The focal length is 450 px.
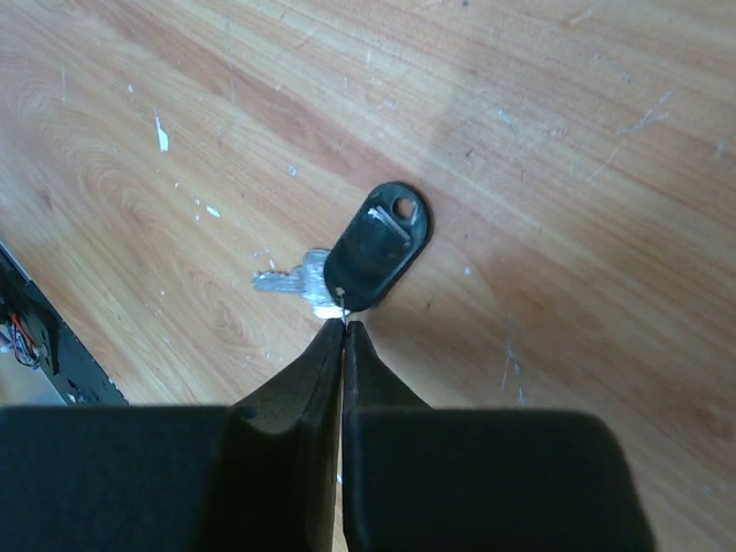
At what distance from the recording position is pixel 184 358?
0.249 metres

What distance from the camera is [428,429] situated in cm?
3.3

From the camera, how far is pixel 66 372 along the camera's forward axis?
1.335 feet

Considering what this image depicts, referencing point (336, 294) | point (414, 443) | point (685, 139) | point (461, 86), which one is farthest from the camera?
point (336, 294)

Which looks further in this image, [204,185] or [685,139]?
[204,185]

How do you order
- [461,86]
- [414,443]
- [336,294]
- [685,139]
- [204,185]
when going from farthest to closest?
[204,185] > [336,294] > [461,86] > [685,139] > [414,443]

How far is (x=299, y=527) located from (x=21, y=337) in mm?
511

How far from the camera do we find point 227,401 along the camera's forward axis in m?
0.234

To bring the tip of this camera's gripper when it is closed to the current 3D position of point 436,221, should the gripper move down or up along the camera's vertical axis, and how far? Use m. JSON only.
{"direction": "up", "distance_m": 0.034}

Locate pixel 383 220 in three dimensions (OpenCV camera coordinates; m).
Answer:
(0.005, -0.015, 0.129)

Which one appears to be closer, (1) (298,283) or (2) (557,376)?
(2) (557,376)

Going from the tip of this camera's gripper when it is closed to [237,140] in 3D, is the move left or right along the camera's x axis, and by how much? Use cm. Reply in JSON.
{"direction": "left", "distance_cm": 4.1}

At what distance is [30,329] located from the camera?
0.417m

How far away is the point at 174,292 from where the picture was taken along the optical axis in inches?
9.17

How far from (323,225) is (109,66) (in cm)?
14.1

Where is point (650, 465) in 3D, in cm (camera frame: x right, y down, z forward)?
(7.0, 4.7, 10.8)

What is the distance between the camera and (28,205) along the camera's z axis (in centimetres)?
33.5

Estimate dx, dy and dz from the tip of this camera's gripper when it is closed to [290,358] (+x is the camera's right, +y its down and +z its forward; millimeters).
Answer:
(-25, 16, 38)

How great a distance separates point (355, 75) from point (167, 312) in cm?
17.8

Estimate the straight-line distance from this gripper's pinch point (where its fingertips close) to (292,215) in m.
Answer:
0.045

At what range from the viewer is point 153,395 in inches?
11.71

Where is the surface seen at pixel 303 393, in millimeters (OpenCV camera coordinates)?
(-12, 23, 85)

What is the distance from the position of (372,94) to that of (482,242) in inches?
2.00

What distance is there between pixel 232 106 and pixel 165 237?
0.090m

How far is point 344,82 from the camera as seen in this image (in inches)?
5.06

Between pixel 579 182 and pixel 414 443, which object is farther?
pixel 579 182

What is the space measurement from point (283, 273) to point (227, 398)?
0.098 meters
